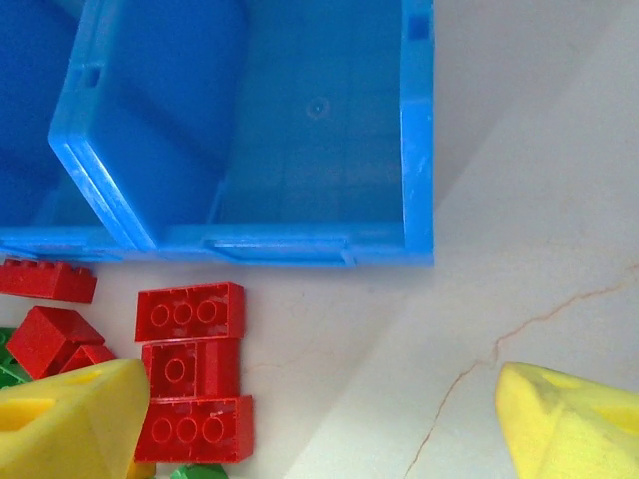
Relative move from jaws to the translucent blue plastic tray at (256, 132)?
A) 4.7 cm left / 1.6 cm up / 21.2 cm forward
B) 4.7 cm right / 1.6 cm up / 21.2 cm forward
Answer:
A
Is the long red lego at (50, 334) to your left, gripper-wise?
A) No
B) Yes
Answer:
B
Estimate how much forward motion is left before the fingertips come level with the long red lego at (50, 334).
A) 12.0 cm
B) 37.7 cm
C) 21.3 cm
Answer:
A
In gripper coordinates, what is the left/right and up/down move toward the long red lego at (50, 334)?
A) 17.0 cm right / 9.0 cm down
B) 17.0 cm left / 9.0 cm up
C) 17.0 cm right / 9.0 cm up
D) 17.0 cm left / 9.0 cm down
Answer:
D
